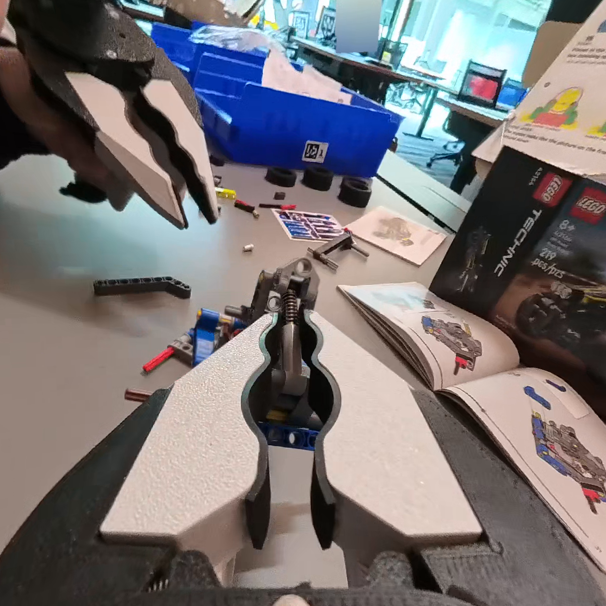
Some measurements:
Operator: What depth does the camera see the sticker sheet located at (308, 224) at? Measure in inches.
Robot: 19 inches
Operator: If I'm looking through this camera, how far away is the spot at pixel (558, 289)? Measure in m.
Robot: 0.31 metres
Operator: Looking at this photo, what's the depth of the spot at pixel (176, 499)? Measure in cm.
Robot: 6 centimetres
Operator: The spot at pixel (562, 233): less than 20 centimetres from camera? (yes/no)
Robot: no
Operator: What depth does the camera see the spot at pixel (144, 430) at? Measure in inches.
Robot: 3 inches
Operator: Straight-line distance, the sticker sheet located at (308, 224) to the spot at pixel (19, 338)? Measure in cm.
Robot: 33 centimetres
